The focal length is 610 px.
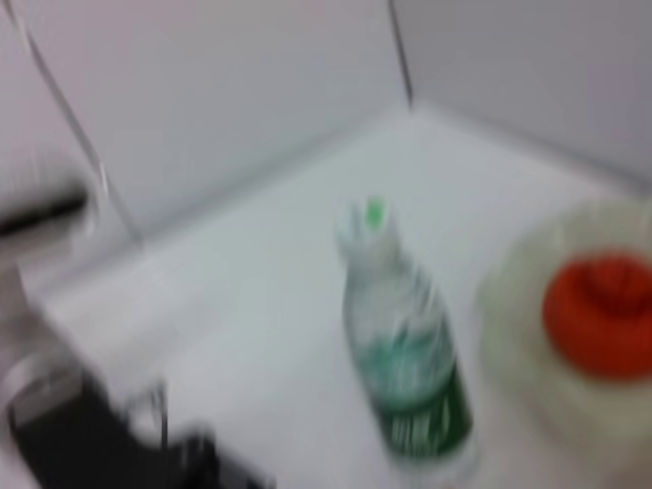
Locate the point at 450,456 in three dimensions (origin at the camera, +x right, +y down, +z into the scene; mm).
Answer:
(70, 126, 371)

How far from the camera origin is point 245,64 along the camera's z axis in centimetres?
74.8

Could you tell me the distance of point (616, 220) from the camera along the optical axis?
0.462 meters

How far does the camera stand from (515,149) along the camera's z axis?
2.278 ft

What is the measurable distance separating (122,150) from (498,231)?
44.5cm

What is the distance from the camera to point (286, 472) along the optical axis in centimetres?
44.4

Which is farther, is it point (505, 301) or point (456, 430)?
point (505, 301)

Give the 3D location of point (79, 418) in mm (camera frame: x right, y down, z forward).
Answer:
(-118, 80, 290)

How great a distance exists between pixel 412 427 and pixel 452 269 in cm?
23.6

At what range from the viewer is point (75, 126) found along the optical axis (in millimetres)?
708

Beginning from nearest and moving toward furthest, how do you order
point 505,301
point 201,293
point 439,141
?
point 505,301
point 201,293
point 439,141

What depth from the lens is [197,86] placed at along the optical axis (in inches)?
29.03

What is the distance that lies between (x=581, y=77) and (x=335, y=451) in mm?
388

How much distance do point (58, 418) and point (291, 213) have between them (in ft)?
1.566

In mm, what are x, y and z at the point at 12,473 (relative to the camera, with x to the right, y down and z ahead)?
(-275, 195, 534)

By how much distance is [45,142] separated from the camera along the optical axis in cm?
69.5

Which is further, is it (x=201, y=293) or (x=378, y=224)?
(x=201, y=293)

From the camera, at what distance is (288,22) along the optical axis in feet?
2.449

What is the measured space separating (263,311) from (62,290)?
29.8cm

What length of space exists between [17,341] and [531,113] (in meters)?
0.524

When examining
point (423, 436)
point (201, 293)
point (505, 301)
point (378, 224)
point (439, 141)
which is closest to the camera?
point (378, 224)

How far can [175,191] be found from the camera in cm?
78.5

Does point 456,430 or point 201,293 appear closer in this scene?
point 456,430
